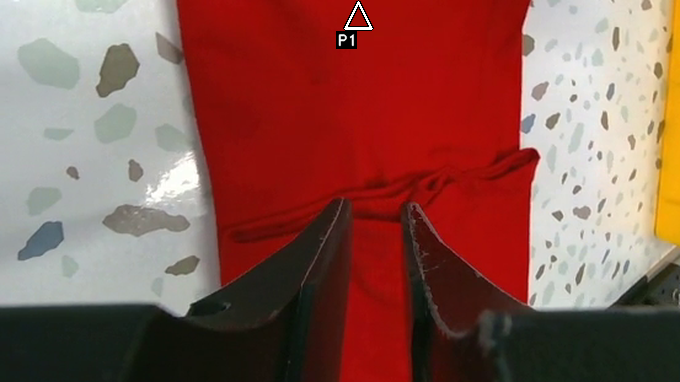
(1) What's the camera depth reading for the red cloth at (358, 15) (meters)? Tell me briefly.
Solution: Roughly 0.230 metres from the viewpoint.
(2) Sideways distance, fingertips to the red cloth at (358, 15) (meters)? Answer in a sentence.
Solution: It comes to 0.012 metres left.
